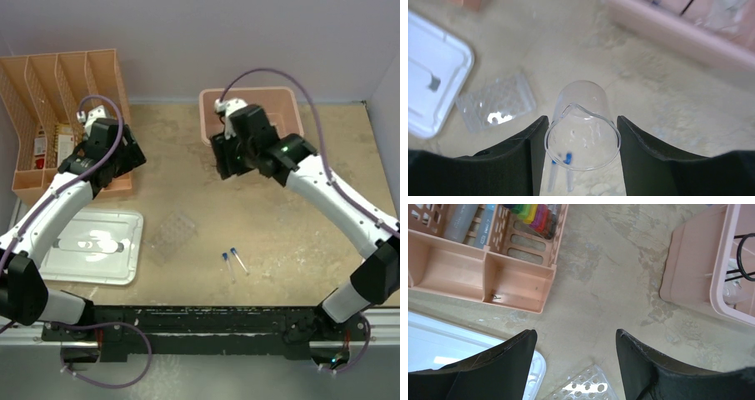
**Question:** Report the depth value at pixel (719, 232). Report lengths in cm. Reply in plain English.
**Answer:** About 26.5 centimetres from the camera.

**Question:** depth from camera for pixel (574, 342)
Report lengths in cm. Reply in plain English.
**Answer:** It's 32.9 centimetres away.

**Question:** closer one? pixel (608, 237) / pixel (733, 232)
Reply in plain English.
**Answer:** Should be pixel (733, 232).

**Question:** So how far away from us is pixel (602, 237) in this picture (cm)? Reply in plain English.
**Answer:** Estimated at 34.3 centimetres.

**Question:** Say how far pixel (608, 237) is from pixel (602, 237). Report lengths in cm. Reply in plain English.
**Answer:** It comes to 1.2 centimetres.

**Question:** how far away is pixel (537, 230) from pixel (719, 232)
Report lengths in cm. Reply in plain English.
**Answer:** ~28.0 centimetres

